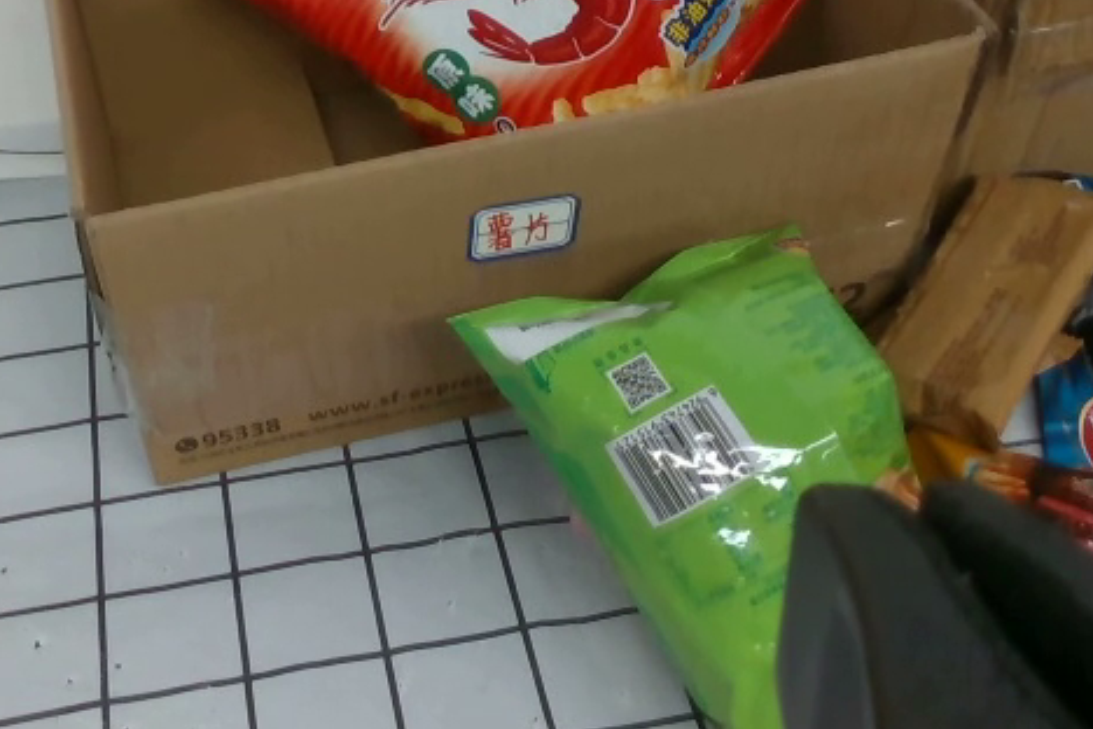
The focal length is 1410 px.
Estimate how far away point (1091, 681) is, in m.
0.09
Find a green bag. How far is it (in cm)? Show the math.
Pixel: (692, 398)
Edge pixels: (609, 552), (889, 370)
Apparent span = √((889 - 609)² + (552 - 370)²) = 334 px
Real span ≈ 10.2 cm
Depth = focal length × real span / apparent span = 1410 × 10.2 / 334 = 43.1 cm
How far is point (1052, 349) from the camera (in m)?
0.53
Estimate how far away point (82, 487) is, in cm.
54.7
